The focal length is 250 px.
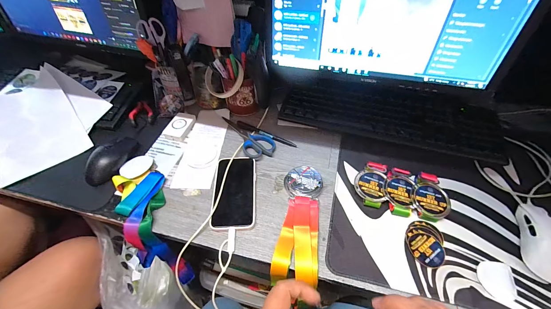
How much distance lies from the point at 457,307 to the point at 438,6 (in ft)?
1.48

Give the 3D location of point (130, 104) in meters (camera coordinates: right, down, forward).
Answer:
(-0.344, -0.119, 0.587)

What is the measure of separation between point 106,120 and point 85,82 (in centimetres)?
14.8

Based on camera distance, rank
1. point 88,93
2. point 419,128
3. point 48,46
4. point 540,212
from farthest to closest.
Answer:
1. point 48,46
2. point 88,93
3. point 419,128
4. point 540,212

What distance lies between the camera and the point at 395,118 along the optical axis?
52.6 centimetres

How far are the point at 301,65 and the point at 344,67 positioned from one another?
0.09 meters

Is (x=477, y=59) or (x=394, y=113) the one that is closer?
(x=477, y=59)

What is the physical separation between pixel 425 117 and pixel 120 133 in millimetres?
656

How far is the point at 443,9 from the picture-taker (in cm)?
40.4

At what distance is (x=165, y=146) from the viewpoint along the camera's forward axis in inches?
20.49

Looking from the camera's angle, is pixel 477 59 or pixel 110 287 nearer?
pixel 477 59

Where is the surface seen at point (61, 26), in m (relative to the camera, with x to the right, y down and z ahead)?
(-0.517, -0.310, 0.598)

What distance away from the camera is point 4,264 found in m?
0.62

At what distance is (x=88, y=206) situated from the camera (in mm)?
437

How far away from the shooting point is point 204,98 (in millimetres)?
573

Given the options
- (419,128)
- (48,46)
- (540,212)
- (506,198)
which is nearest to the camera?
(540,212)

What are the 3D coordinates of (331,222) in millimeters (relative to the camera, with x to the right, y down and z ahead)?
(92, 112, 406)

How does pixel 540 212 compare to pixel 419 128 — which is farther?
pixel 419 128

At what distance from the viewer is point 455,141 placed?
0.49 meters

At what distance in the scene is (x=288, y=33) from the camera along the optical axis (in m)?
0.49

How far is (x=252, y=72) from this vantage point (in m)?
0.51

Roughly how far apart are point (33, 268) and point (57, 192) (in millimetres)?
201

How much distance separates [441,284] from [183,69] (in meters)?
0.58
